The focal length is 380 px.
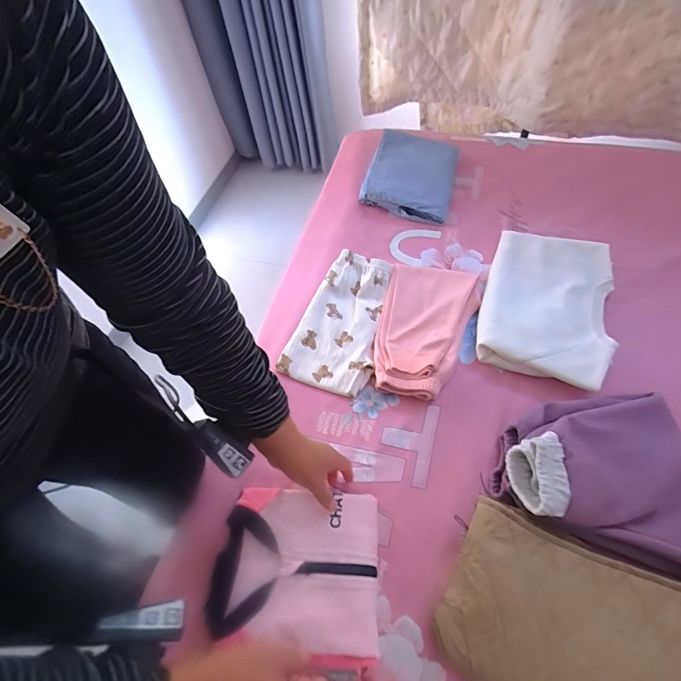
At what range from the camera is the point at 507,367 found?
60.9 centimetres

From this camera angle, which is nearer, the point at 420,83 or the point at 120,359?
the point at 120,359

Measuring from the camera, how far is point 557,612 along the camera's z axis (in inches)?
16.49

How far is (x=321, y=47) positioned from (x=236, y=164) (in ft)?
2.275

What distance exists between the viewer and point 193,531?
1.719ft

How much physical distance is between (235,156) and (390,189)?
4.018ft

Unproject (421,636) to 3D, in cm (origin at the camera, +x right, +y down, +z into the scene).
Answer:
(9.4, 34.2, 44.6)

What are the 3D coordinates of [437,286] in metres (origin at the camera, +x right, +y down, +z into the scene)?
(0.175, -0.096, 0.691)

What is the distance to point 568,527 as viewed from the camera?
1.556ft

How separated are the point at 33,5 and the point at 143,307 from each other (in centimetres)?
17.7

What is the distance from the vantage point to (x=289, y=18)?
1202 mm

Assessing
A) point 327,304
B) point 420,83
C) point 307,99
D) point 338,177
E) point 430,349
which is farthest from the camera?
point 307,99

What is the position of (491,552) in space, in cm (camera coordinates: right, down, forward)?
(17.4, 24.4, 44.2)

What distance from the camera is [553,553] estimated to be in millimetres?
445

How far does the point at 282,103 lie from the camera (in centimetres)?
141.9

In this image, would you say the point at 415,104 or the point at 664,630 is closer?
the point at 664,630

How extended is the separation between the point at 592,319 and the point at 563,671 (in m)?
0.479

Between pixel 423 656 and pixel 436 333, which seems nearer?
pixel 423 656

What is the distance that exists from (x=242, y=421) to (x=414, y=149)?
766 millimetres

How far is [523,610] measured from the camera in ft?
1.373

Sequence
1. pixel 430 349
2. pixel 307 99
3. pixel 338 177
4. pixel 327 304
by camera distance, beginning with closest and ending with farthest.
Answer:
pixel 430 349 < pixel 327 304 < pixel 338 177 < pixel 307 99

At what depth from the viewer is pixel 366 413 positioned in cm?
60.3

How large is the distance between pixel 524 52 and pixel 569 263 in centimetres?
68.9
